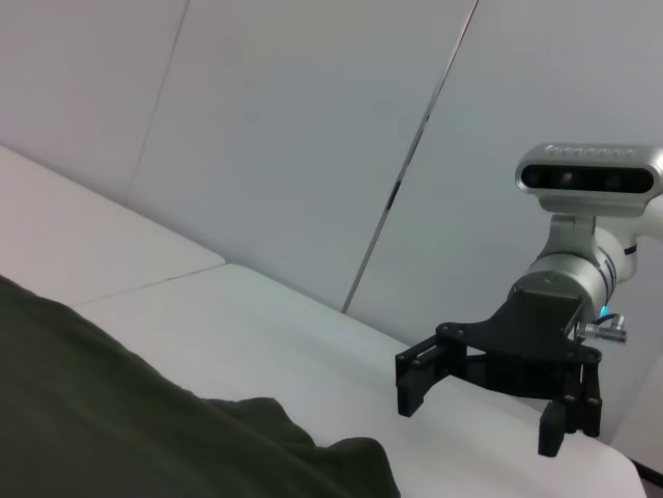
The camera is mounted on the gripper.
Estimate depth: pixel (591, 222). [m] 0.476
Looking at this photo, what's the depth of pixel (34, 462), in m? 0.375
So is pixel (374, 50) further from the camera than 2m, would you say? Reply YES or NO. NO
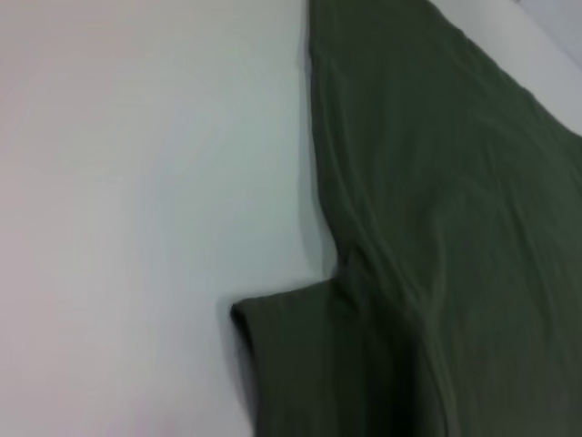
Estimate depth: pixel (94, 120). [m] 0.245
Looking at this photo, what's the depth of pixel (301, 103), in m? 0.362
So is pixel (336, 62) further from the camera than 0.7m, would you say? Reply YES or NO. NO
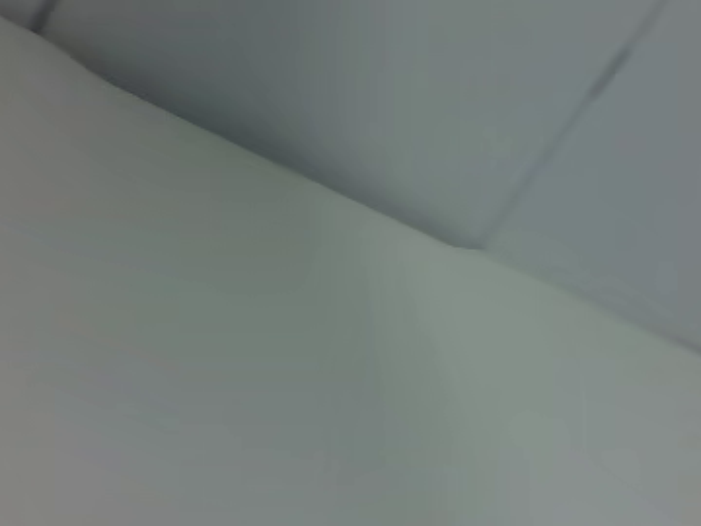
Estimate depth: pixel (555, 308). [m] 0.954
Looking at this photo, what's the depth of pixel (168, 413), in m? 0.525
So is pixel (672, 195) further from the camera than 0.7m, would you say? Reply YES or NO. YES
